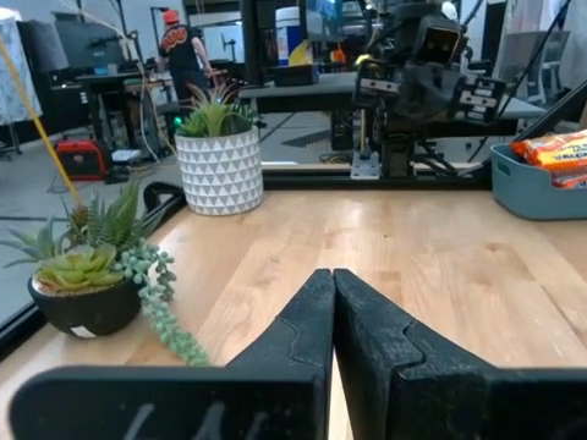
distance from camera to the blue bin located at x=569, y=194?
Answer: 51.4 cm
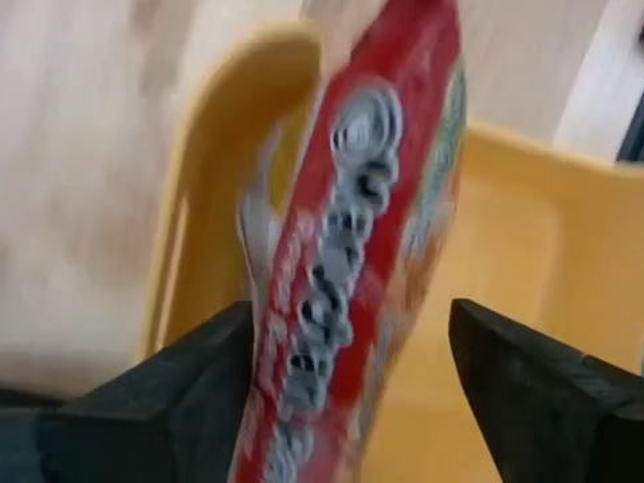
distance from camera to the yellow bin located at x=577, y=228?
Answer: 20.8 cm
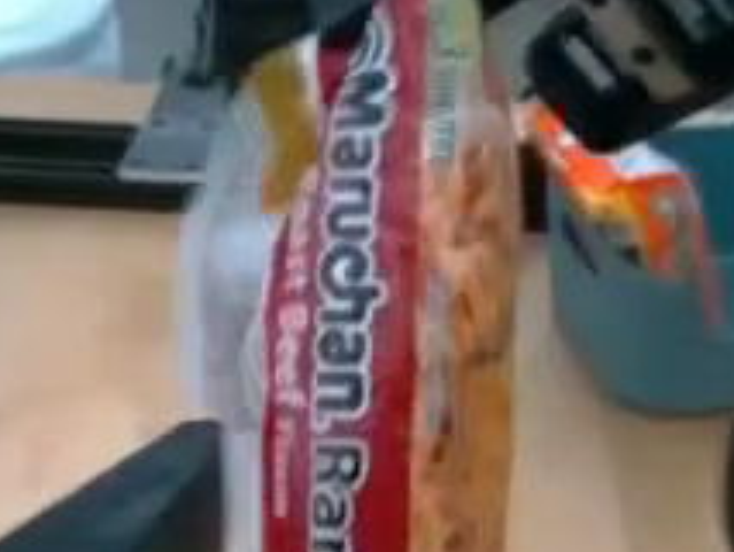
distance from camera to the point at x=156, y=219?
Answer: 63.2 cm
